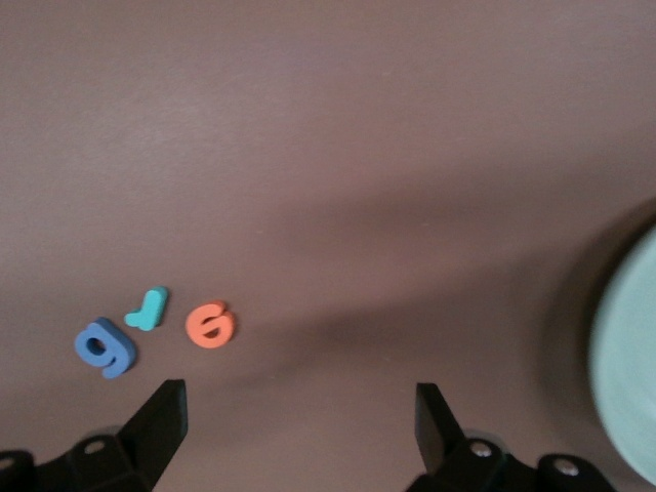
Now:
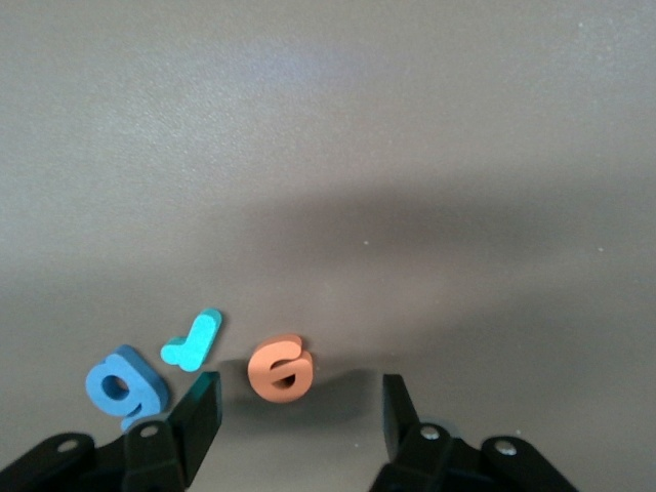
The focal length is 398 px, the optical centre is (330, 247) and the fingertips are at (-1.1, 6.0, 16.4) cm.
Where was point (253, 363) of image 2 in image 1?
[189, 320]
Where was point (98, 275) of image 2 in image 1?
[77, 268]
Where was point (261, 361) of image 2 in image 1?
[195, 319]
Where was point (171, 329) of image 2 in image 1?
[132, 303]
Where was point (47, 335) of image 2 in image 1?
[45, 314]
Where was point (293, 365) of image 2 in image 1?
[218, 321]
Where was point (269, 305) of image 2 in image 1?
[198, 281]
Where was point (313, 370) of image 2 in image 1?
[234, 324]
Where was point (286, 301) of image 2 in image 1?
[210, 277]
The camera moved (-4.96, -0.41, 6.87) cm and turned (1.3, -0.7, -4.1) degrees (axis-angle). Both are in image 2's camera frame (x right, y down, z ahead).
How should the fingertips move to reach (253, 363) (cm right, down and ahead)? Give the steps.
In image 1: (189, 320)
Lens distortion: small
Corrected for the turn = (189, 320) rotated by (-1.3, 0.7, 4.1) degrees = (189, 319)
Parallax in x = 189 - 253 = -64 px
Pixels from centre = 189 - 330 = -141 px
Depth = (focal length * move right - pixels from centre * move ahead) / parallax = (398 * (-4.96) - (-141) * 6.87) / (-64) = (-1974.08 - (-968.67)) / (-64) = -1005.41 / (-64) = 15.7 cm
Right of the camera = (x - centre x) * depth / focal length = (253 - 330) * 15.7 / 398 = -3.0 cm
Down from the camera = (y - centre y) * depth / focal length = (363 - 247) * 15.7 / 398 = 4.6 cm
From the fingertips = (right, down, depth) - fingertips = (-3.0, 4.6, 15.7) - (-1.1, 6.0, 16.4) = (-1.9, -1.4, -0.7) cm
Would the fingertips close on that exact spot? maybe
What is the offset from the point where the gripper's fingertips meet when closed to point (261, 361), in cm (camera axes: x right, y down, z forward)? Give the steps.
In image 1: (195, 319)
Lens distortion: small
Corrected for the turn = (195, 319) rotated by (-1.3, 0.7, 4.1) degrees = (195, 318)
Parallax in x = 195 - 261 = -66 px
Pixels from centre = 195 - 330 = -135 px
Depth = (focal length * move right - pixels from centre * move ahead) / parallax = (398 * (-4.96) - (-135) * 6.87) / (-66) = (-1974.08 - (-927.45)) / (-66) = -1046.63 / (-66) = 15.9 cm
Right of the camera = (x - centre x) * depth / focal length = (261 - 330) * 15.9 / 398 = -2.8 cm
Down from the camera = (y - centre y) * depth / focal length = (361 - 247) * 15.9 / 398 = 4.6 cm
From the fingertips = (right, down, depth) - fingertips = (-2.8, 4.6, 15.9) - (-1.1, 6.0, 16.4) = (-1.7, -1.4, -0.5) cm
Would the fingertips close on that exact spot? maybe
